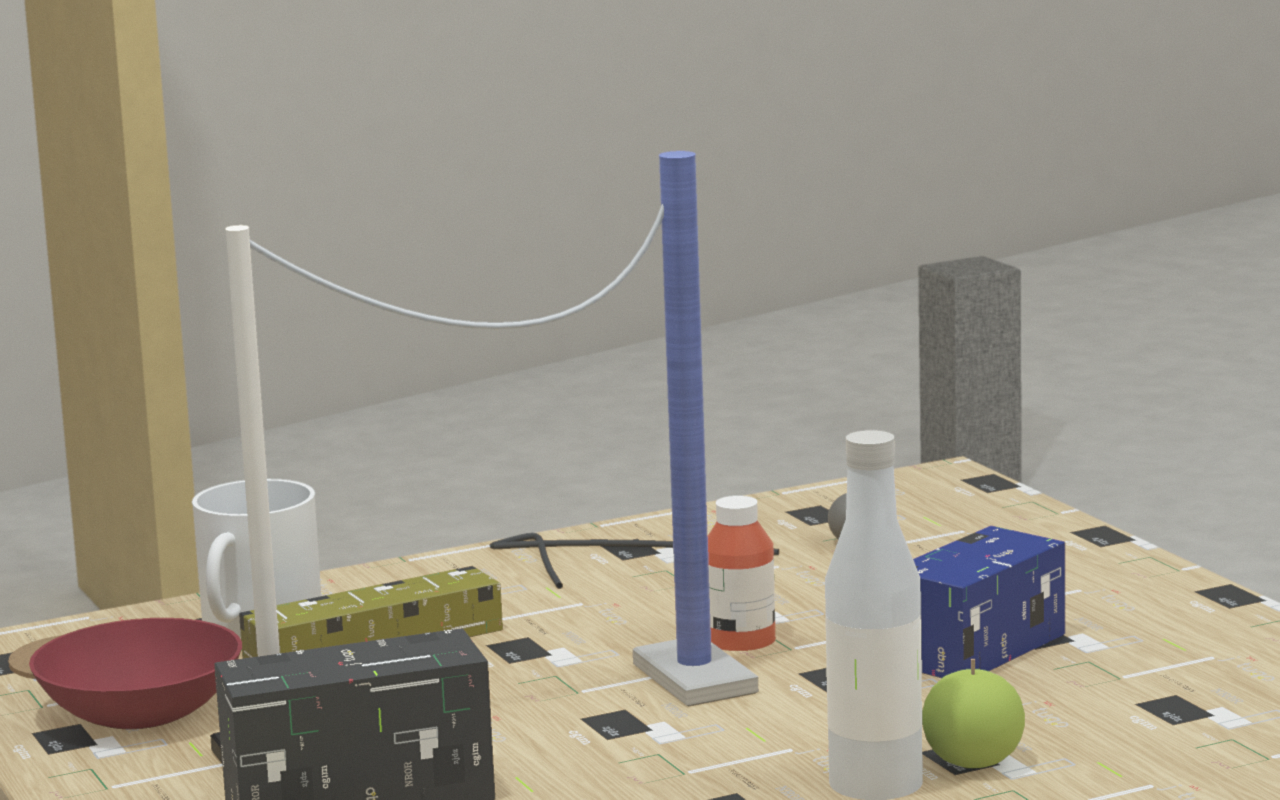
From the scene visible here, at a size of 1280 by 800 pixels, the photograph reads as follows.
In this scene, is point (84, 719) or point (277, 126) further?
point (277, 126)

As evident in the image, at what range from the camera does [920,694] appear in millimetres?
1890

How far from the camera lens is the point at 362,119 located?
5401mm

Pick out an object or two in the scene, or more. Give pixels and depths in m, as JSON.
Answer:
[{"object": "box", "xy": [359, 722], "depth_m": 1.867}]

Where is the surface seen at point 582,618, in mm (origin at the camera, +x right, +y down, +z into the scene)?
(-43, 164, 2237)

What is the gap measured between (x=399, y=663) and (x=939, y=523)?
26.67 inches

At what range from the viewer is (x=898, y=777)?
1.885 m

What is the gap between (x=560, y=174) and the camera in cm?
570.9

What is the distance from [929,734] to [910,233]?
446.2 cm

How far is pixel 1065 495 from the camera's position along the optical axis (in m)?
4.841

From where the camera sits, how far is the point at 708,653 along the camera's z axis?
82.32 inches

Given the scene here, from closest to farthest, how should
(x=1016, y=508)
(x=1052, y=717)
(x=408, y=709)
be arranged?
(x=408, y=709) → (x=1052, y=717) → (x=1016, y=508)

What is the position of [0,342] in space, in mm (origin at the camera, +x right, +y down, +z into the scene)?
(-1081, -97, 5027)

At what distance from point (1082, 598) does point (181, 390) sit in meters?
2.057

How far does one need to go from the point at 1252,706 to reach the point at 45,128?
270.9 cm

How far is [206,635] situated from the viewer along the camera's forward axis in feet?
6.972

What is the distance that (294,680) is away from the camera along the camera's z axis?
1.860 m

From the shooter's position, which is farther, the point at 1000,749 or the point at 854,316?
the point at 854,316
